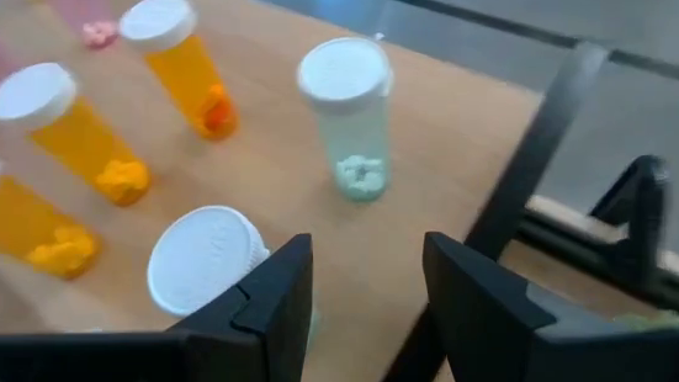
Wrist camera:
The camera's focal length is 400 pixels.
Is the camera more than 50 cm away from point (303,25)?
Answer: No.
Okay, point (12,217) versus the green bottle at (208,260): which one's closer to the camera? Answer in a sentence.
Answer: I'd say the green bottle at (208,260).
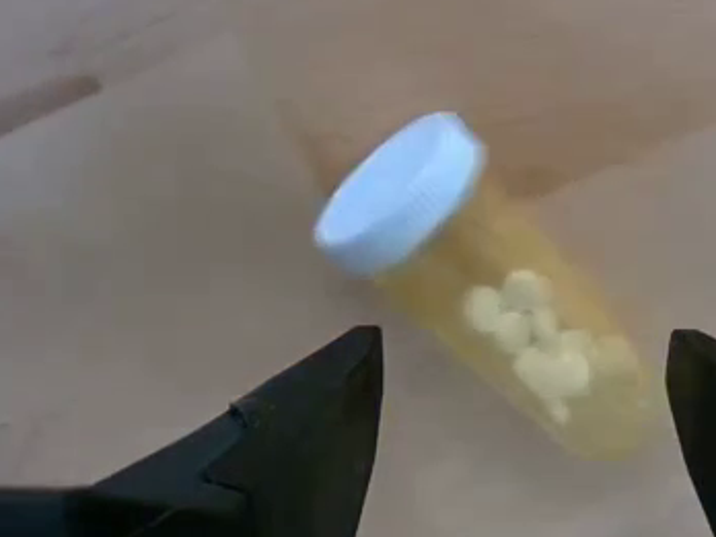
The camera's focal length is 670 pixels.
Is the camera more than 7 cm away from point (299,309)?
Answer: Yes.
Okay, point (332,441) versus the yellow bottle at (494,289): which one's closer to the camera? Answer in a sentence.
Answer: I'd say point (332,441).
